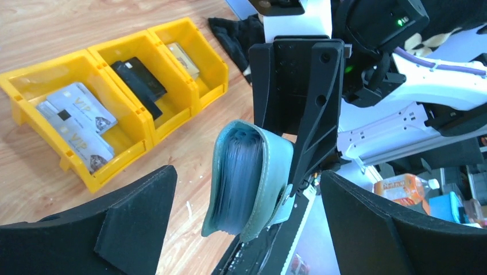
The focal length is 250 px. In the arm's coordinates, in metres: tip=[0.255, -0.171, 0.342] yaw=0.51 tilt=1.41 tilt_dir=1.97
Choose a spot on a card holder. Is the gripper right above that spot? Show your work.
Card holder: at (270, 172)
Where the gripper would land: (246, 170)
Offset right in the picture ≈ 0.006 m
Offset up in the picture ≈ -0.003 m
Picture right, in the arm's axes = (cos(yaw), sin(yaw)) = (cos(0.51), sin(0.51)) = (0.873, 0.488)
Picture up, in the arm's axes = (-sin(yaw), cos(yaw)) = (-0.488, 0.873)
Move = offset right × picture right + offset up × picture up = 0.006 × (0.873, 0.488) + (-0.003) × (-0.488, 0.873) = (0.007, 0.000) m
Target = tip + move = (0.255, -0.171) + (0.007, 0.000) = (0.262, -0.171) m
Distance to move = √(0.007² + 0.000²) = 0.007 m
Lined up (within 0.02 m)? 0.007 < 0.02, so yes
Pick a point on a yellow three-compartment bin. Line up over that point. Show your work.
Yellow three-compartment bin: at (143, 134)
Where the gripper would land: (246, 170)
Offset right in the picture ≈ -0.016 m
Offset up in the picture ≈ 0.144 m
Picture right, in the arm's axes = (cos(yaw), sin(yaw)) = (cos(0.51), sin(0.51)) = (0.873, 0.488)
Picture up, in the arm's axes = (-sin(yaw), cos(yaw)) = (-0.488, 0.873)
Move = offset right × picture right + offset up × picture up = -0.016 × (0.873, 0.488) + 0.144 × (-0.488, 0.873) = (-0.084, 0.118) m
Target = tip + move = (0.255, -0.171) + (-0.084, 0.118) = (0.171, -0.053) m
Distance to move = √((-0.084)² + 0.118²) = 0.145 m
Lined up already (within 0.02 m)? 0.145 ≥ 0.02, so no
